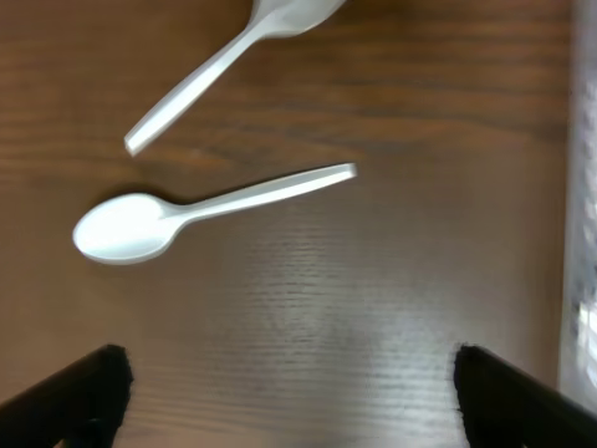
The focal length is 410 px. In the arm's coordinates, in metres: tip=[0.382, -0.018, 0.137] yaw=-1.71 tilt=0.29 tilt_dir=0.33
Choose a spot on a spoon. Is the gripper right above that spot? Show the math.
Spoon: at (126, 232)
Spot straight below the gripper: (319, 234)
Error right in the picture: about -0.116 m
Error up in the picture: about -0.002 m
Picture right, in the arm's axes = (cos(yaw), sin(yaw)) = (cos(-1.71), sin(-1.71)) = (-0.139, -0.990)
Picture up, in the arm's axes = (-sin(yaw), cos(yaw)) = (0.990, -0.139)
Move = error right * picture right + error up * picture up = -0.116 * (-0.139, -0.990) + (-0.002) * (0.990, -0.139) = (0.014, 0.115) m
New position = tip + move = (0.382, -0.018) + (0.014, 0.115) = (0.396, 0.097) m
Length of the move = sqrt(0.014^2 + 0.115^2) = 0.116 m
Lined up (within 0.02 m)? 0.116 >= 0.02, so no
